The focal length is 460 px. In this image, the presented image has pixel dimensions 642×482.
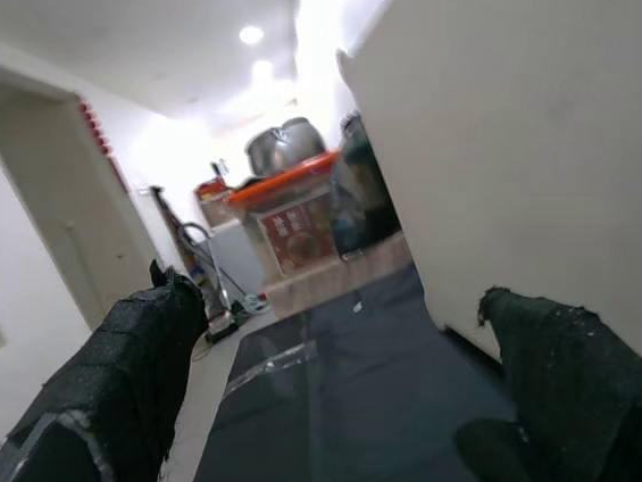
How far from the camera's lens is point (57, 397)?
61 millimetres

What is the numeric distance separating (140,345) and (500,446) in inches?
2.75

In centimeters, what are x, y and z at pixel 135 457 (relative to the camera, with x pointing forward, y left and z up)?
(6.9, 2.8, -3.2)

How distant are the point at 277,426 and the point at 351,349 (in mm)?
160

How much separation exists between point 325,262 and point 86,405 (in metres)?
1.193

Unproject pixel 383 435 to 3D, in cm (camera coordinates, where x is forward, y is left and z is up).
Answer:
(44.1, -5.9, -18.6)

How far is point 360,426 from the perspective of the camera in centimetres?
46.9

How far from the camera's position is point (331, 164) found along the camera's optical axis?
48.62 inches

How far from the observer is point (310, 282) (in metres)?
1.233

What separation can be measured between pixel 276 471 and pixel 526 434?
1.386 feet

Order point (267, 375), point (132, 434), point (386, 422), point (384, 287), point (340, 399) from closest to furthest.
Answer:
point (132, 434)
point (386, 422)
point (340, 399)
point (267, 375)
point (384, 287)

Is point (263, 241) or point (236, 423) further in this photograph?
point (263, 241)

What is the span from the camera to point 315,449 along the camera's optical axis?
0.463 meters

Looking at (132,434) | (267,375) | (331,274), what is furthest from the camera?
(331,274)

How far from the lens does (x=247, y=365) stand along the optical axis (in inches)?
29.88

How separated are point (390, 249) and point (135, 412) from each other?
1170 millimetres

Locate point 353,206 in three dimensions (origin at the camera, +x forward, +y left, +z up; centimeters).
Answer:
(123.3, -8.8, 9.1)

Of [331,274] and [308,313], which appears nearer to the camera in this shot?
[308,313]

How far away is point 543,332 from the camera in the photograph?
0.082 meters

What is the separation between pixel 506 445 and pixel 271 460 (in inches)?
17.24

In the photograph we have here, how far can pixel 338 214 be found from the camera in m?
1.223

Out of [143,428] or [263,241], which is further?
[263,241]

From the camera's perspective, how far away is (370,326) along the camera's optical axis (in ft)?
2.303
